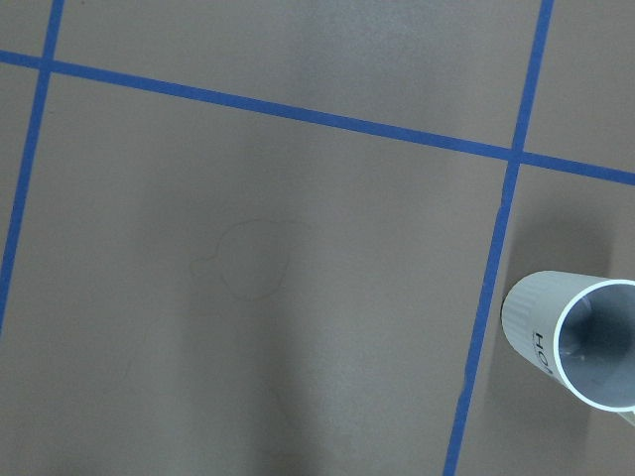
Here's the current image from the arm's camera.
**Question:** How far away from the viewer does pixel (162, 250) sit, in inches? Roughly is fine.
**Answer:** 15 in

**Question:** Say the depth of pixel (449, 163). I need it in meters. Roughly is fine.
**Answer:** 0.38 m

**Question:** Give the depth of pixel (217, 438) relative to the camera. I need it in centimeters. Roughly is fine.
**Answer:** 39 cm

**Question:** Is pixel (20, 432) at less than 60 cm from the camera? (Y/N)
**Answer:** Y

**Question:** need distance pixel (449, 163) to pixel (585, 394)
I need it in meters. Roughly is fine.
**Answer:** 0.20 m

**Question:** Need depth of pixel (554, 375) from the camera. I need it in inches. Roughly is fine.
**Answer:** 12 in

